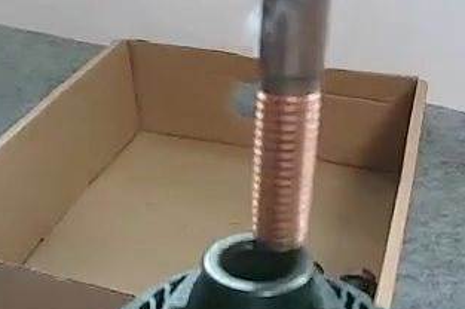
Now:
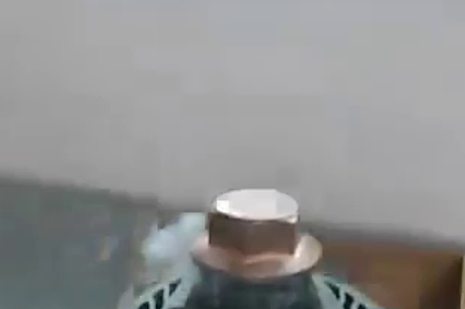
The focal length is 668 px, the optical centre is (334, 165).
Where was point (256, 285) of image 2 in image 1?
moved
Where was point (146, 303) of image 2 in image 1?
on the gripper
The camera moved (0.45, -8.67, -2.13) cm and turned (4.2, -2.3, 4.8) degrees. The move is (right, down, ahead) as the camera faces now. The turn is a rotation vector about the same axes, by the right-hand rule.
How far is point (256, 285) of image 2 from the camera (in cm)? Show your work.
Same point in image 1: it moved, so can't triangulate
Depth ≈ 10.5 cm
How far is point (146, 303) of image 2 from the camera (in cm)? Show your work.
Same point in image 1: it moves with the camera, so can't triangulate
Depth ≈ 11.0 cm
